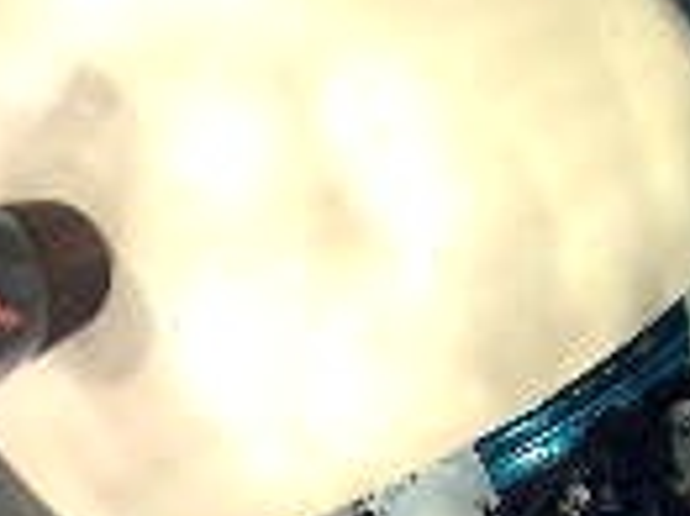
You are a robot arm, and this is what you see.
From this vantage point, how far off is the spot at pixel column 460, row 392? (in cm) About 34.0 cm from the camera.
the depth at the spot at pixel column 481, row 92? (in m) Looks like 0.308 m.
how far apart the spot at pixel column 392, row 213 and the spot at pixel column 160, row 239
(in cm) They're about 17.9 cm apart.
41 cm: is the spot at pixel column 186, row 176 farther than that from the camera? no
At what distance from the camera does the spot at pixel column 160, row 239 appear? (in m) Its depth is about 0.289 m.
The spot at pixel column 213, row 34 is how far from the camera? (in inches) Looks like 10.8 in.
